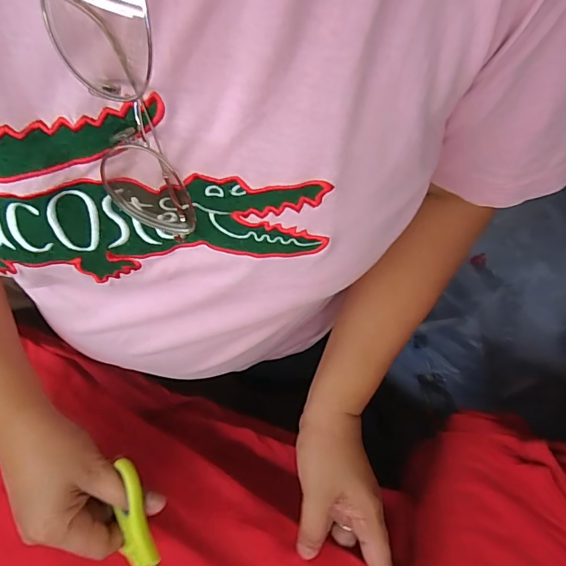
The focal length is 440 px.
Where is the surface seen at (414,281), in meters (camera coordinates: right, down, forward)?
(0.110, -0.002, 0.382)

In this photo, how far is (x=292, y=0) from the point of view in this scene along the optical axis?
0.160 metres

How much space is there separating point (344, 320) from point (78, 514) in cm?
26.5

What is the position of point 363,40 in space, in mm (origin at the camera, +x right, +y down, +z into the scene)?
(32, -97, 174)

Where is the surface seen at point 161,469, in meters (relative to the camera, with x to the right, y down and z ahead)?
(-0.119, 0.179, 0.428)

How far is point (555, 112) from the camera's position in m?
0.261

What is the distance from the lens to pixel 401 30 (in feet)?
0.590

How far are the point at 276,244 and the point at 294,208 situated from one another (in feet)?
0.074

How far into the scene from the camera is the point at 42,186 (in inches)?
7.72

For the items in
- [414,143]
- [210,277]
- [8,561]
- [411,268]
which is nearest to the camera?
[414,143]

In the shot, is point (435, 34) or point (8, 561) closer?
point (435, 34)

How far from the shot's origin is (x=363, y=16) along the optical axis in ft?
0.556

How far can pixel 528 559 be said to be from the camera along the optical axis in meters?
0.424

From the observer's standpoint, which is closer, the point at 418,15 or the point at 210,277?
the point at 418,15

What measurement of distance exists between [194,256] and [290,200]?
0.065 meters

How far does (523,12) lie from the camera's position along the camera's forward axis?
7.66 inches

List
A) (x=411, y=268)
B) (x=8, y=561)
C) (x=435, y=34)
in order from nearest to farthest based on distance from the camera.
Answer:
(x=435, y=34)
(x=411, y=268)
(x=8, y=561)

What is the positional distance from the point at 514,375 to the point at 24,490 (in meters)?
0.739

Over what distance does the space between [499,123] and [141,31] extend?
205 mm

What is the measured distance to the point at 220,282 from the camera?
256 millimetres

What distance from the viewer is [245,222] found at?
0.224 meters

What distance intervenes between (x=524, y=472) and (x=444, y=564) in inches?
4.46

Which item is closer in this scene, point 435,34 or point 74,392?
point 435,34
